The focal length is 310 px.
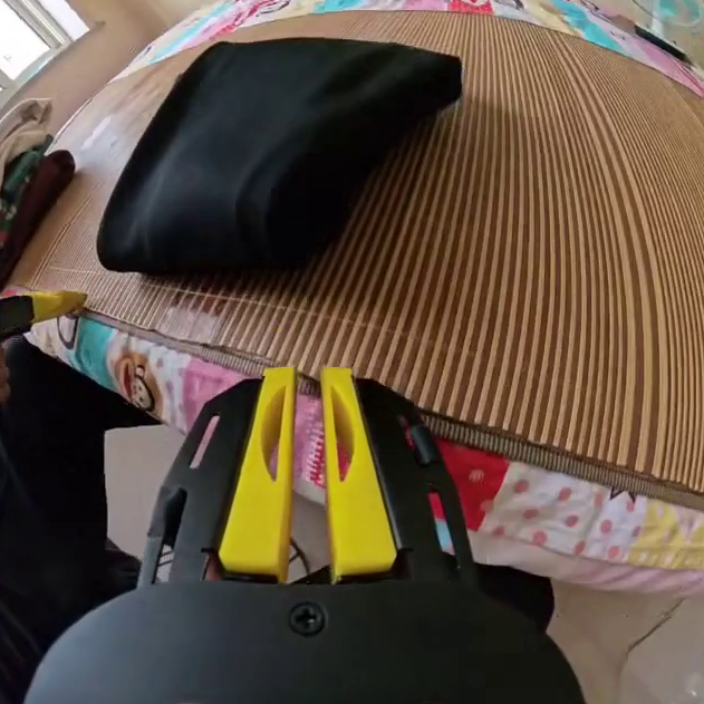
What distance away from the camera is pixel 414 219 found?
0.195 meters

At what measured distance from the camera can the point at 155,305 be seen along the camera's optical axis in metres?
0.213

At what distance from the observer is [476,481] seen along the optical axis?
144 mm

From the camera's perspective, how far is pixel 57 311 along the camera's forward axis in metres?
0.208

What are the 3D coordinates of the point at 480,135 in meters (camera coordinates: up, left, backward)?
(0.181, -0.113, -0.219)

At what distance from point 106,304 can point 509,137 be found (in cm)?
38.8

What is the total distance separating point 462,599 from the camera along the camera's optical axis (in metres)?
0.044

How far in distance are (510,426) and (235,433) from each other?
132mm

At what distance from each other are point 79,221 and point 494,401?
0.510m

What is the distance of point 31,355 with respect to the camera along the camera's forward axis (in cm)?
26.4

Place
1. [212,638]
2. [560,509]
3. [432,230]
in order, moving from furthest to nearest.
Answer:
[432,230]
[560,509]
[212,638]

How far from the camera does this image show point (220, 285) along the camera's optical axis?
0.205 m

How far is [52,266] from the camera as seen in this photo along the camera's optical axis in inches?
11.05

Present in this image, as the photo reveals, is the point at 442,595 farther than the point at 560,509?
No

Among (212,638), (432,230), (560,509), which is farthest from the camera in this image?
(432,230)

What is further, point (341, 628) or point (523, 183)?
point (523, 183)

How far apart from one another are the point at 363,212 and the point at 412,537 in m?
0.197

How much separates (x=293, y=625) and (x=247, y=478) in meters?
0.039

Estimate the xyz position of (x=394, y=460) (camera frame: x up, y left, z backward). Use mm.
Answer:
(-29, -12, -81)

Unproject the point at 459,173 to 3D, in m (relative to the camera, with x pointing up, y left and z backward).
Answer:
(0.131, -0.082, -0.205)

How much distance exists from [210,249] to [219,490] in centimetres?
15.8

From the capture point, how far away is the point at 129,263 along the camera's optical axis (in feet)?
0.681
